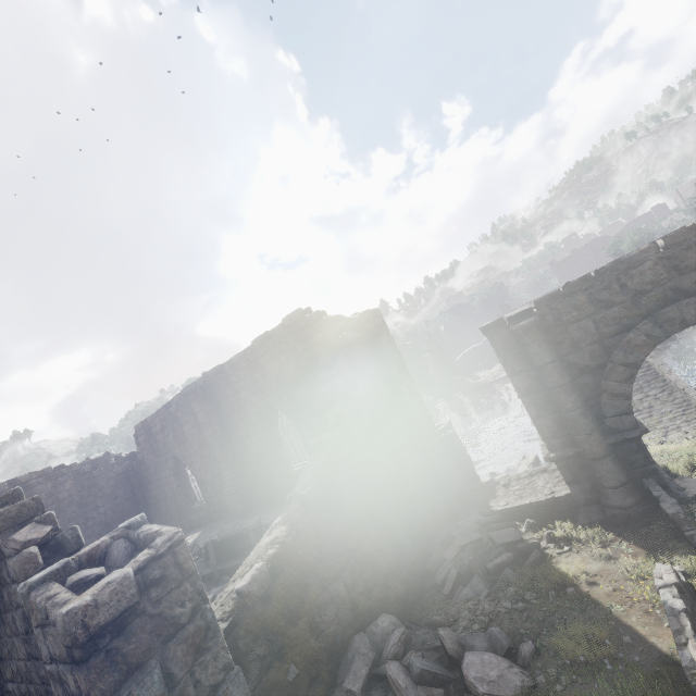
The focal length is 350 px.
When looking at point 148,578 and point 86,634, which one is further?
point 148,578

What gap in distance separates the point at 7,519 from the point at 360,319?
32.1 feet

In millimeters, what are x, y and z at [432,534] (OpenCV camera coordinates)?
(2441, 5401, 10078)

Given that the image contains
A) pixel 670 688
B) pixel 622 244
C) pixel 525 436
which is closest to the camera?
pixel 670 688

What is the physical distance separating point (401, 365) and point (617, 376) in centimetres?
633

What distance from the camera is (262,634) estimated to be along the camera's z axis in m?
5.30

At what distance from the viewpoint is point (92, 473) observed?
20.9 metres

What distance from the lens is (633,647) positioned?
199 inches

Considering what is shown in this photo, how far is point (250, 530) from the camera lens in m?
10.3

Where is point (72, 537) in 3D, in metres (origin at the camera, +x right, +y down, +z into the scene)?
(-4.34, 2.99, 5.48)

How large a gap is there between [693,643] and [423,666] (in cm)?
354

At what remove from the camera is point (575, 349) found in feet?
28.2

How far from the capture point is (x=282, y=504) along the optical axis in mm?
15062

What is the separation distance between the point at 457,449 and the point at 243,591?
1041 centimetres

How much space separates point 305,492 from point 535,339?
260 inches

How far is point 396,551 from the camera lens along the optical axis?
28.0 ft

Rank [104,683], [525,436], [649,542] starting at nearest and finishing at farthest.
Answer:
[104,683] < [649,542] < [525,436]

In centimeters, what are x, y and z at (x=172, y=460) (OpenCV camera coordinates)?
(-996, 638, 1973)

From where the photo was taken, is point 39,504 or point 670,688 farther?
point 39,504

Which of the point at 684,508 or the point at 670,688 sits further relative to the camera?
the point at 684,508

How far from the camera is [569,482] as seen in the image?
897 centimetres

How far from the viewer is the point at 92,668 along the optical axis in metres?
3.59

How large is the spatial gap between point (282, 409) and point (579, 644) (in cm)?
1171
